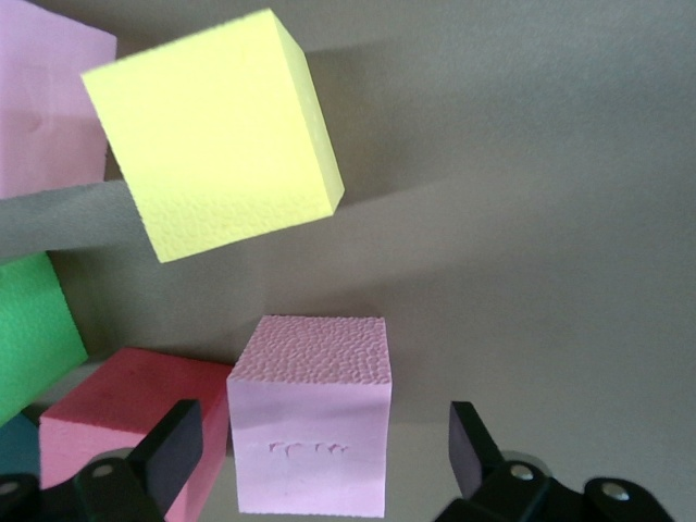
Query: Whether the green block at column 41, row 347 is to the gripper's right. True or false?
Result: false
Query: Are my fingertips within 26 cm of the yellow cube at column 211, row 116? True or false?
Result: true
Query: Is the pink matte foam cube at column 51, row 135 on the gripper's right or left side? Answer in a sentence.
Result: Relative to my fingers, the pink matte foam cube at column 51, row 135 is on my left.
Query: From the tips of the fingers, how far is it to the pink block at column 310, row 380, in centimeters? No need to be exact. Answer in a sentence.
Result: Measured from the fingertips, the pink block at column 310, row 380 is 2 cm away.
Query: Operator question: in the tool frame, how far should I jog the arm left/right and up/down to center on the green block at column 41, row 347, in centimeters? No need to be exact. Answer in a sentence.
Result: To line the gripper up with the green block at column 41, row 347 in its own frame, it should move 13 cm to the left and 2 cm up.
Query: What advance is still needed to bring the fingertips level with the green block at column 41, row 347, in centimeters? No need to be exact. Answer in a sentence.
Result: The fingertips would draw level with the green block at column 41, row 347 after a forward move of 3 cm.
